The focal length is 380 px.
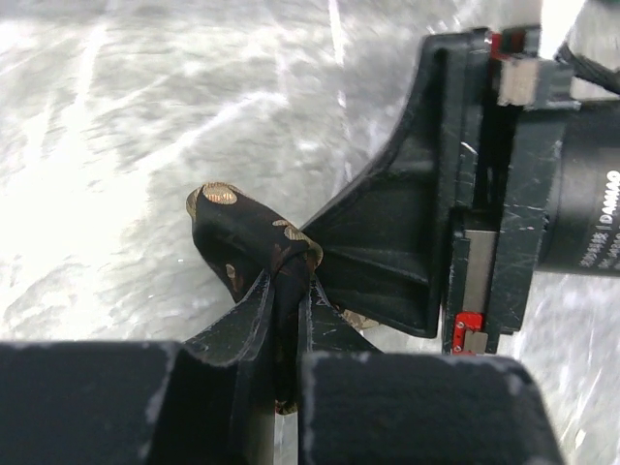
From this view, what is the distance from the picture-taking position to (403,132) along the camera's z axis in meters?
0.115

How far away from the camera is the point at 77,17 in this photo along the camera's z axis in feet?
0.547

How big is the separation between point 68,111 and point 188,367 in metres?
0.168

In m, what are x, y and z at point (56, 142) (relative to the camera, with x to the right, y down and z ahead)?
(-0.109, -0.040, 0.162)

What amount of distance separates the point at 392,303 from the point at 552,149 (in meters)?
0.080

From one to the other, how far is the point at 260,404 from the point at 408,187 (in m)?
0.083

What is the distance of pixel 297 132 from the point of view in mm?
203

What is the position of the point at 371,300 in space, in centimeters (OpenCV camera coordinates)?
(2.5, 2.7, 15.3)

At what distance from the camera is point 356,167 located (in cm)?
21.5

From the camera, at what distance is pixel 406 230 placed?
0.449 ft

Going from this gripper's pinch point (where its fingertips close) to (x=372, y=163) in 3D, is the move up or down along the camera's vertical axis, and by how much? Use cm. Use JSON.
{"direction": "up", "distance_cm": 4.1}

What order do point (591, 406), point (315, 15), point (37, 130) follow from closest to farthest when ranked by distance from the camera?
1. point (37, 130)
2. point (315, 15)
3. point (591, 406)

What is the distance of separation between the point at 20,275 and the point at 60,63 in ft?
0.304

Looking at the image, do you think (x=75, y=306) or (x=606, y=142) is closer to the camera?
(x=606, y=142)

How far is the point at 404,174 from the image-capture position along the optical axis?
0.398ft

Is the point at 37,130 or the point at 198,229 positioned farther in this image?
the point at 37,130

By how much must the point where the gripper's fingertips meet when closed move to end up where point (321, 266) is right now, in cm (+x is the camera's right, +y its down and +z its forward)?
(1.1, -0.4, 0.9)

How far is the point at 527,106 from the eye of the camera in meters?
0.083

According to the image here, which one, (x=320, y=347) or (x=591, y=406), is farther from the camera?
(x=591, y=406)

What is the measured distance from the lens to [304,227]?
0.155 metres

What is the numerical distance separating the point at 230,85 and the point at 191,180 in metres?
0.053

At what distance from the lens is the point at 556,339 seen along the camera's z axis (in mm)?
270

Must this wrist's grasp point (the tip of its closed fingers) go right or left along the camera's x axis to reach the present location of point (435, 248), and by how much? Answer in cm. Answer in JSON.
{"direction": "right", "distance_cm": 4.7}

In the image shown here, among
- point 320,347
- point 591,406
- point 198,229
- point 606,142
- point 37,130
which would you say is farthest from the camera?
point 591,406

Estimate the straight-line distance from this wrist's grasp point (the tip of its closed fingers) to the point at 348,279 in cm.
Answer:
2.3

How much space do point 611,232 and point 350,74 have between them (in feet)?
0.521

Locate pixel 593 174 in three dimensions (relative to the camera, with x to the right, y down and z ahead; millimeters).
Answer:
(75, -16, 98)
